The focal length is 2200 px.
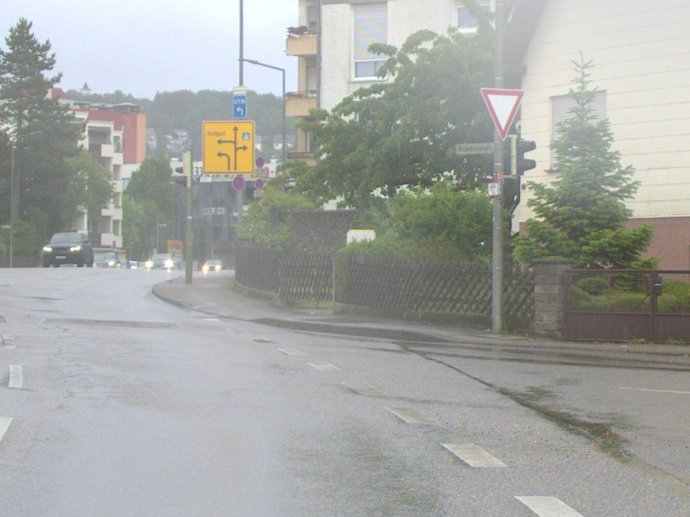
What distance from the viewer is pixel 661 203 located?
35627mm

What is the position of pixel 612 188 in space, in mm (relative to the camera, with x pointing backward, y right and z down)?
(-32164, 3921, -1016)

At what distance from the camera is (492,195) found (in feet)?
121

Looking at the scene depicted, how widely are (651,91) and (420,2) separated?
28364 millimetres

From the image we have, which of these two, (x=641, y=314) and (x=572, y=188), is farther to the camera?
(x=572, y=188)

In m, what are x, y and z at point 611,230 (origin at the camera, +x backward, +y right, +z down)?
(-32.03, 3.89, -0.40)

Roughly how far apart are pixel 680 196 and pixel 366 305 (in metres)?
5.35

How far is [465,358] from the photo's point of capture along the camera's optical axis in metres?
25.8

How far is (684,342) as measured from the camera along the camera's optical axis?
2976 centimetres

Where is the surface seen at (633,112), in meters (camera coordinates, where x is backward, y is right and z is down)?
(-36.41, 4.78, -2.41)

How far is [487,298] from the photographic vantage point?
32632 mm

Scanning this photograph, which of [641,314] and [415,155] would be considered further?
[415,155]

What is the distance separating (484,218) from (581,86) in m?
3.27

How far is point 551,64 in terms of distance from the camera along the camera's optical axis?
38634 millimetres

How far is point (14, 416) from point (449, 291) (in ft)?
56.2

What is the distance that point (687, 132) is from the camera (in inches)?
1377

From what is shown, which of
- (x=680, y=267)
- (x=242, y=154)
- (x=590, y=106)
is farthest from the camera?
(x=242, y=154)

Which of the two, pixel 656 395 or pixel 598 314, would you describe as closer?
pixel 656 395

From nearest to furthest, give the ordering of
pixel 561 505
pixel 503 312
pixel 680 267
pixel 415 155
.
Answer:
pixel 561 505 → pixel 503 312 → pixel 680 267 → pixel 415 155

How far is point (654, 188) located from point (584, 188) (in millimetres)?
1151

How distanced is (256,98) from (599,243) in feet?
104

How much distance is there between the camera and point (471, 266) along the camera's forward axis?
3282cm

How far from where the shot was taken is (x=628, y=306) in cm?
3121
